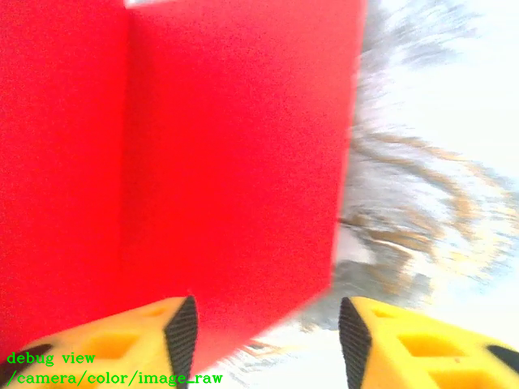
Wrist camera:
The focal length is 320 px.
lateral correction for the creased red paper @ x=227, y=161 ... Left
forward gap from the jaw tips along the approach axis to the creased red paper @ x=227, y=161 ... 1.7 in
